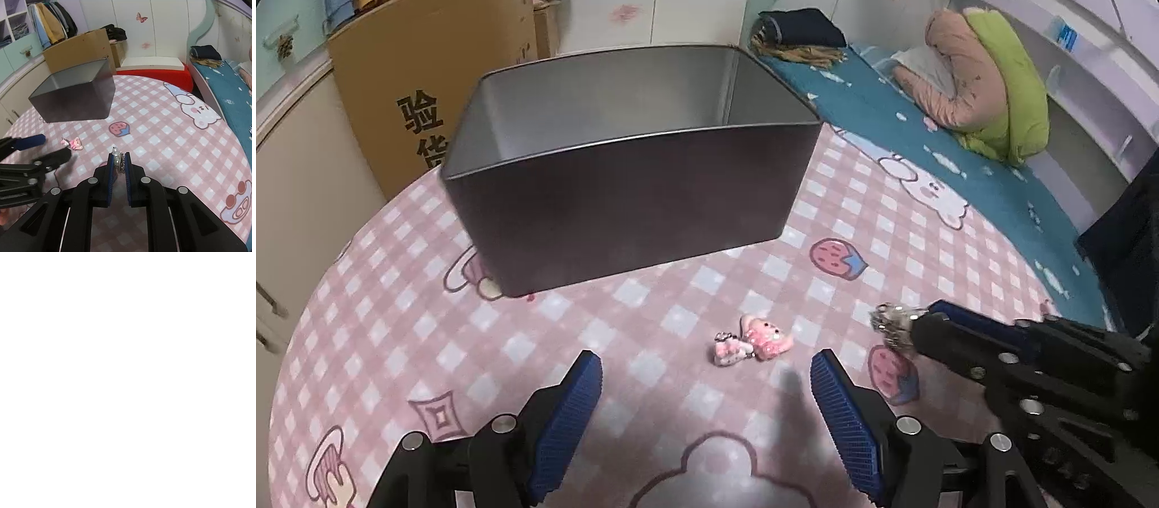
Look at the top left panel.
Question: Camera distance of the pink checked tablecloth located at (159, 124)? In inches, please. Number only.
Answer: 7

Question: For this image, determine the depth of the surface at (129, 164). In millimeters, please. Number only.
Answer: 94

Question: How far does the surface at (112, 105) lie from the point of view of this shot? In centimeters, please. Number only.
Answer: 21

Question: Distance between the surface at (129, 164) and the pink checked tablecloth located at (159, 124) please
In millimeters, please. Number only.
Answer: 91

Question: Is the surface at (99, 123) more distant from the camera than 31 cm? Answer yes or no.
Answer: No

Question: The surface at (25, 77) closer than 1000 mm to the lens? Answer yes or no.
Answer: Yes

